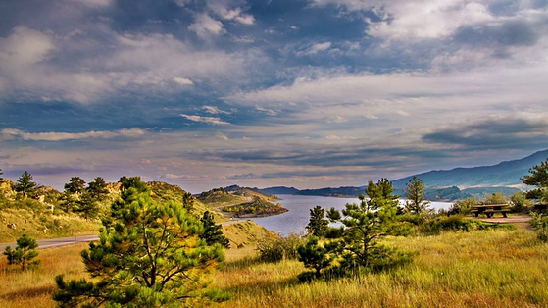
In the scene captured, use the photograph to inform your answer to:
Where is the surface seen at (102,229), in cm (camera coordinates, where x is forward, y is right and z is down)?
(424, -242, 106)

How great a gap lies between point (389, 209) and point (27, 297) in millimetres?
10682

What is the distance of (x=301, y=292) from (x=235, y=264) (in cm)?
734

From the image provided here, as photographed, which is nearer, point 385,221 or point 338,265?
point 385,221

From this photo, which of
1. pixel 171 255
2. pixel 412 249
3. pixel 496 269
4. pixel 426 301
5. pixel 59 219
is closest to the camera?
pixel 171 255

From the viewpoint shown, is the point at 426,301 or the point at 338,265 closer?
the point at 426,301

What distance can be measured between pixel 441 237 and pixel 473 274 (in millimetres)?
8791

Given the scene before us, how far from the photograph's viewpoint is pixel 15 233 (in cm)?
3105

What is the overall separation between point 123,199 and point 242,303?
3419 millimetres

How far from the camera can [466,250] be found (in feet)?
36.2

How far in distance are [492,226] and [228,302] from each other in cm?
1612

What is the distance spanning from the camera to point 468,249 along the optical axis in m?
11.2

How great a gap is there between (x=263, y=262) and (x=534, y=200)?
27.6 m

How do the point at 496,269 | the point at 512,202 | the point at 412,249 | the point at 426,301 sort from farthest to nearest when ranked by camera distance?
the point at 512,202, the point at 412,249, the point at 496,269, the point at 426,301

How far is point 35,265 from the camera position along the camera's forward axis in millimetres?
14024

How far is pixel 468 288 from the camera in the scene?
21.1 feet

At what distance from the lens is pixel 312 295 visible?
687 centimetres

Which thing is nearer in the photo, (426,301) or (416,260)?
(426,301)

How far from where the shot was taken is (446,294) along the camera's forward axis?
19.9 feet

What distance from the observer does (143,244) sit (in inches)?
169

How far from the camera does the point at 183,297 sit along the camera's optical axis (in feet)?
13.8

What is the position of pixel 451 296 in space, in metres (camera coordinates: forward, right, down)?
(5.90, 3.47, 2.79)

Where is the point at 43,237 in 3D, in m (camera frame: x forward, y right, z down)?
(33.63, -25.72, 9.37)
